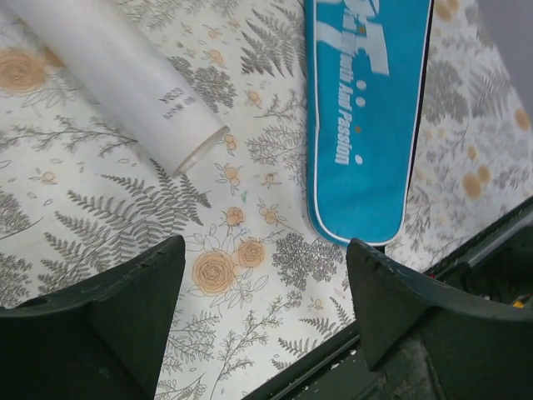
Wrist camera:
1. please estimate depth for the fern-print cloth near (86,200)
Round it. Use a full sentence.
From the lens, the fern-print cloth is about 27 centimeters away.
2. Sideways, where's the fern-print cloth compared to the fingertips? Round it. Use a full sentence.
Laterally, the fern-print cloth lies away from the gripper tips by 15 centimeters to the left.
